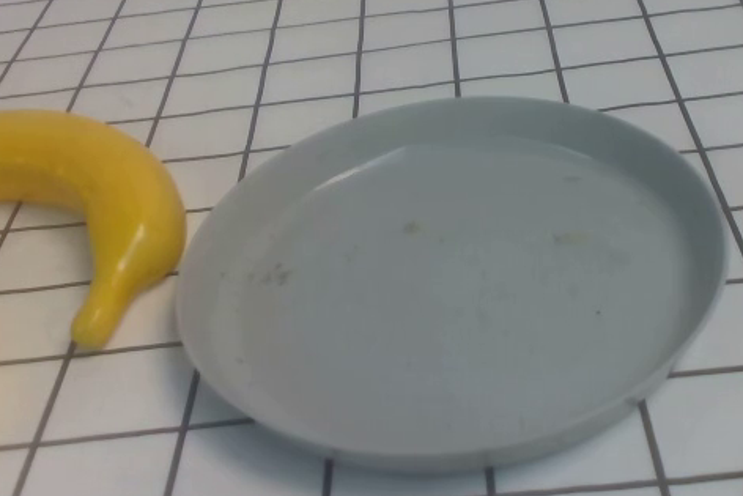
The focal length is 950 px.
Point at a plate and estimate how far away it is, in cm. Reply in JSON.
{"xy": [452, 284], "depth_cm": 34.1}
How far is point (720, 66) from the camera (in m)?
0.433
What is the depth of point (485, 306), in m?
0.330
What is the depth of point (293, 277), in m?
0.353
